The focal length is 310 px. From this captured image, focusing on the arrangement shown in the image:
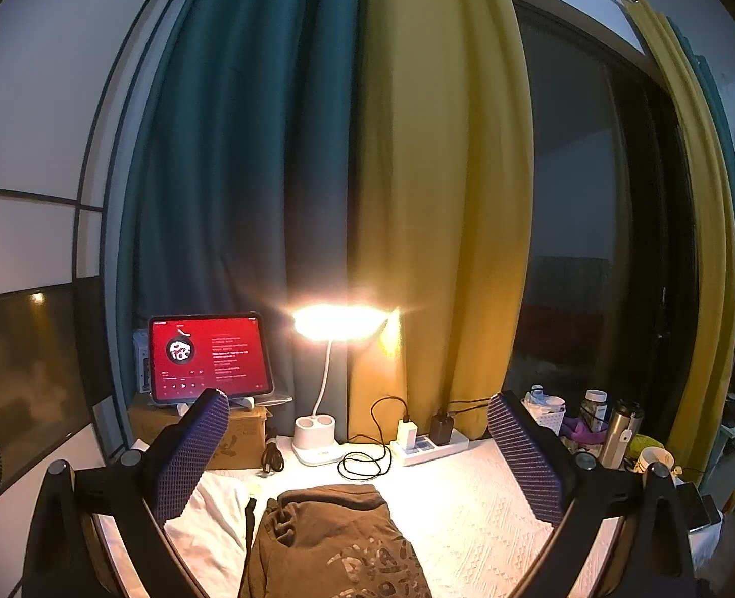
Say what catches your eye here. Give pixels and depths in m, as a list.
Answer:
- white textured table cover (473, 516): 0.439 m
- power strip (430, 446): 0.650 m
- red-screened tablet (207, 357): 0.535 m
- lit desk lamp (334, 324): 0.555 m
- white garment (210, 521): 0.339 m
- cardboard box (243, 433): 0.510 m

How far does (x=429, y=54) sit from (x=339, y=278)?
0.510m

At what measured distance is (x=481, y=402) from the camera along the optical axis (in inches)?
26.82

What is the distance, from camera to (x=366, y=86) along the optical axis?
0.502 metres

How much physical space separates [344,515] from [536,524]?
0.351m

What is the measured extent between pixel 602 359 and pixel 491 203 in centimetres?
70.7

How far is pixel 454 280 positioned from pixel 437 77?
436 millimetres

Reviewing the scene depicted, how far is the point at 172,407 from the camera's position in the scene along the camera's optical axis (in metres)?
0.463

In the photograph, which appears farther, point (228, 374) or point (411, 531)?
point (228, 374)

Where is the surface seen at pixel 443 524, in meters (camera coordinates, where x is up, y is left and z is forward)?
(-0.389, -0.135, 0.426)

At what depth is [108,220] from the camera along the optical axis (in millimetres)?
420

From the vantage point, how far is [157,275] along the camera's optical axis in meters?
0.559

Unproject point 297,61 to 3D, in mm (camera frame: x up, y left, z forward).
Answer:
(465, 133, 468)

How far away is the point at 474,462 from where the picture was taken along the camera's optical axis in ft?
2.023

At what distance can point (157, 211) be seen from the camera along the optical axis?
1.723ft

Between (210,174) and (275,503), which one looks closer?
(275,503)

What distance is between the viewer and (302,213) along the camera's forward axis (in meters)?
0.546
